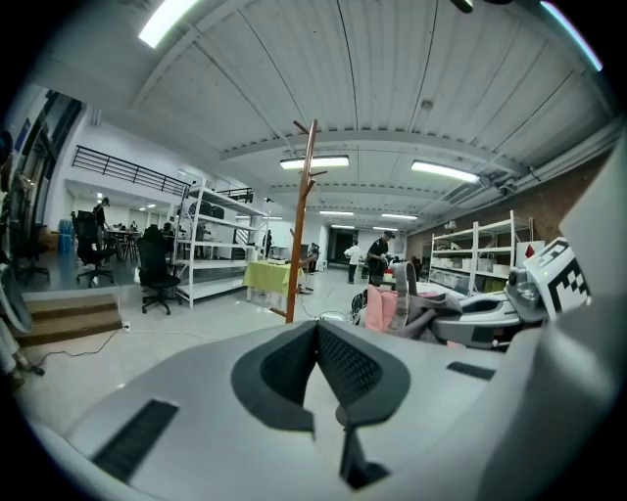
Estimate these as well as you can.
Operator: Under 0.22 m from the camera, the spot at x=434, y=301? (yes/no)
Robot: Yes
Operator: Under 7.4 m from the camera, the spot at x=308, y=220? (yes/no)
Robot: Yes
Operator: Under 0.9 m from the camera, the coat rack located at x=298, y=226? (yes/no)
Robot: Yes
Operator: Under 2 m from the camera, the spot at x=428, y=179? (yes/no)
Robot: No
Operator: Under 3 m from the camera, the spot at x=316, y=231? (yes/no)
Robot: No
